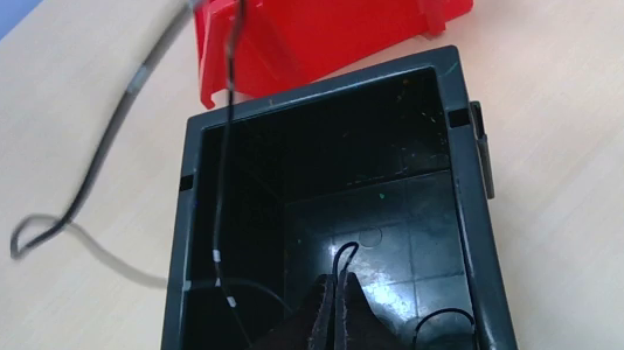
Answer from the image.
fingers to the red plastic bin at column 330, row 2 how far
Answer in m. Digits only.
Answer:
0.163
fingers to the black bin at column 364, row 156 how far
Answer in m. Digits only.
Answer:
0.092
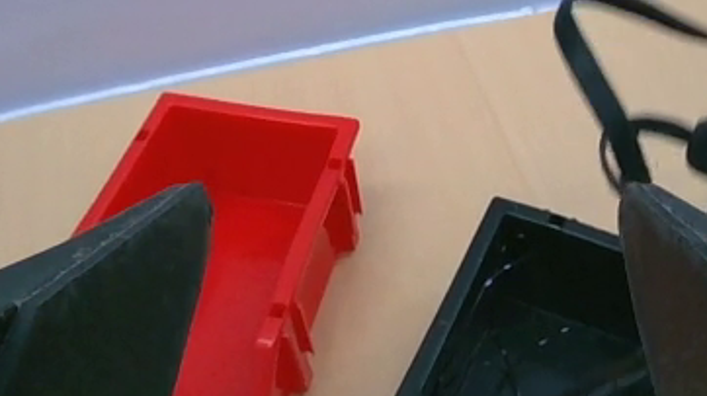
fingers to the red plastic bin at column 274, row 168 how far
Answer in m. Digits only.
Answer:
0.319
fingers to the black bin at column 526, row 387 how far
Answer in m. Digits only.
Answer:
0.278
